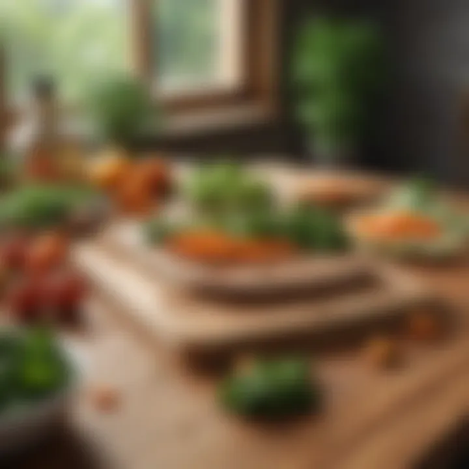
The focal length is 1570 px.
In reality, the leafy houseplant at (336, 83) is 0.6 ft wide.
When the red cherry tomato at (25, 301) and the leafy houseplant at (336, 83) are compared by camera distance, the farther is the leafy houseplant.
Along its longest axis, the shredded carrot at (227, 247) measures 0.5 ft.
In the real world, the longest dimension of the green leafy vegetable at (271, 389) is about 0.3 ft.
